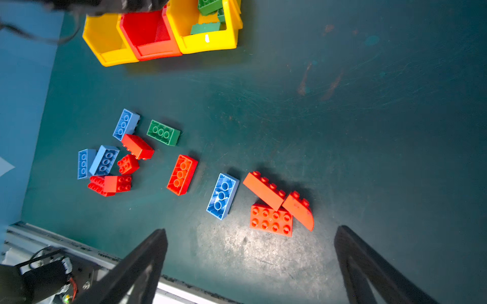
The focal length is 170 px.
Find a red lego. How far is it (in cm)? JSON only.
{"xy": [185, 167], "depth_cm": 32.5}
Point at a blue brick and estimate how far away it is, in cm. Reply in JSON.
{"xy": [227, 183], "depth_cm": 28.9}
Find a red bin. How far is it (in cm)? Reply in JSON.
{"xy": [146, 27], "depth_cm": 39.1}
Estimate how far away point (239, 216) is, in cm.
29.5
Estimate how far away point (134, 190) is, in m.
0.38
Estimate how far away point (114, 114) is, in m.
0.43
